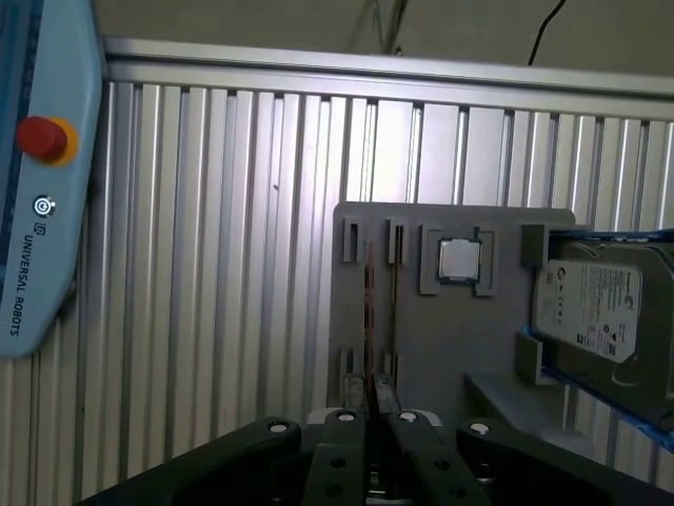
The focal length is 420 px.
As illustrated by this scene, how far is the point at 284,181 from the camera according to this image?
1.153 feet

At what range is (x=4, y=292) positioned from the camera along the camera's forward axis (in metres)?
0.32

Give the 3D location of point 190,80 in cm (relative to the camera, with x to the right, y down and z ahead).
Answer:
(-12.3, -14.7, 34.5)

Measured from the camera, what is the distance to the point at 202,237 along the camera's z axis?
1.156 ft

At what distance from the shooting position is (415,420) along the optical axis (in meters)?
0.11

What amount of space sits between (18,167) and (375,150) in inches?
10.88

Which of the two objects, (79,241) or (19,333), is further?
(79,241)

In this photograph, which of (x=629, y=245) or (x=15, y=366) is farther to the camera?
(x=15, y=366)

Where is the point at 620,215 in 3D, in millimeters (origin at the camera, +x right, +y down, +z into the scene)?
(246, -36, 357)

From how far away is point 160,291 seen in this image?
1.160 feet

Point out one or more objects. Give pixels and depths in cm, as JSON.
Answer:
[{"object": "red stop button", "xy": [45, 138], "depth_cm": 29.0}, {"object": "light-blue teach pendant", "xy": [32, 241], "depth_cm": 31.3}]

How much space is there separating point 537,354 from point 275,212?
238 millimetres

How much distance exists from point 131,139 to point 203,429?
256mm

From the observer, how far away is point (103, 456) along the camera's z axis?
36.2cm

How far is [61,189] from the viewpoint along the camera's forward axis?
310 mm

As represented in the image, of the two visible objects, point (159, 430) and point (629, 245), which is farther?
point (159, 430)

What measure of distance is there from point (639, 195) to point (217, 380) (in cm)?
39.9

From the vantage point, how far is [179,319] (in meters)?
0.36
